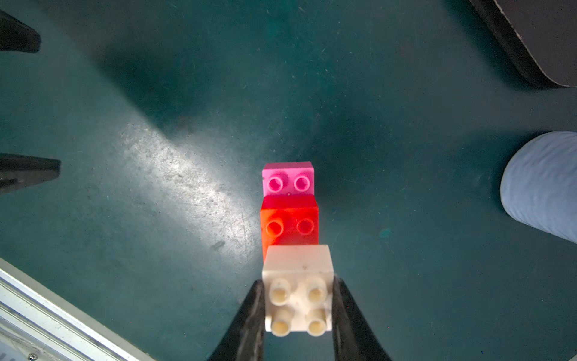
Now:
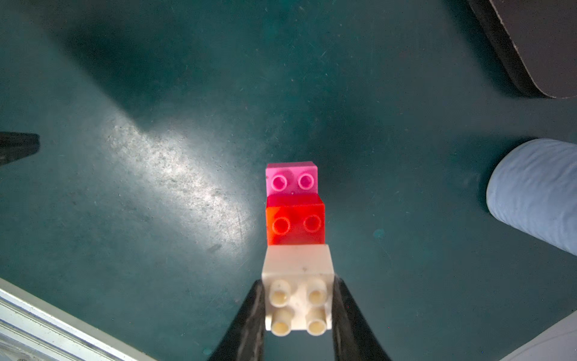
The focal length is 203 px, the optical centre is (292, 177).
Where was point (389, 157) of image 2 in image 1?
[393, 152]
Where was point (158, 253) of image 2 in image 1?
[164, 249]
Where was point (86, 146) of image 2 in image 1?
[102, 143]
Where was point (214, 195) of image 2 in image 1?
[218, 190]
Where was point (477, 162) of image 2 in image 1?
[488, 157]
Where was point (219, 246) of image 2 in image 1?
[223, 243]
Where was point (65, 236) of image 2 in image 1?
[79, 230]
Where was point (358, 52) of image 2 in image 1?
[357, 48]
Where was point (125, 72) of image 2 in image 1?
[139, 73]
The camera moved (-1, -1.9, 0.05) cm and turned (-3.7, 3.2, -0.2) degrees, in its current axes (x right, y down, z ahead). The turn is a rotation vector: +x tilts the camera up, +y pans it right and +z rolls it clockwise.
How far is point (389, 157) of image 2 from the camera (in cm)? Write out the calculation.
Same point in image 1: (393, 152)
Lens distortion: small
With the camera's turn undone = (393, 152) rotated by (3.7, -3.2, 0.2) degrees = (380, 140)
Disparity in y = 140 − 157 = -17 px
Pixels from centre = 140 − 177 = -37 px
Depth = (focal length × move down − pixels from centre × move ahead) / disparity = (203 × (-1.9) − (-37) × 0.05) / (-17) = (-385.7 − (-1.85)) / (-17) = -383.85 / (-17) = 22.6 cm
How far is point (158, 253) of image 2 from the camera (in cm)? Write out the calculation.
Same point in image 1: (164, 249)
Lens distortion: small
With the camera's turn undone = (164, 249) rotated by (3.7, -3.2, 0.2) degrees = (150, 236)
Disparity in y = 236 − 253 = -17 px
Pixels from centre = 236 − 177 = 59 px
Depth = (focal length × move down − pixels from centre × move ahead) / disparity = (203 × (-1.9) − 59 × 0.05) / (-17) = (-385.7 − 2.95) / (-17) = -388.65 / (-17) = 22.9 cm
